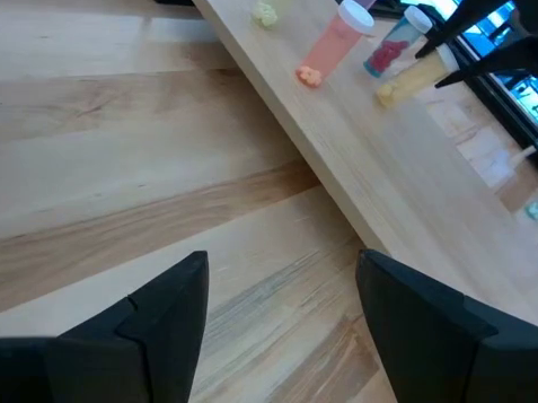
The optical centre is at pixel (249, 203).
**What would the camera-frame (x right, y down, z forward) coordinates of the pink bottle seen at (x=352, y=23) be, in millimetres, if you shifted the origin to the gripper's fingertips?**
(60, -141, 137)

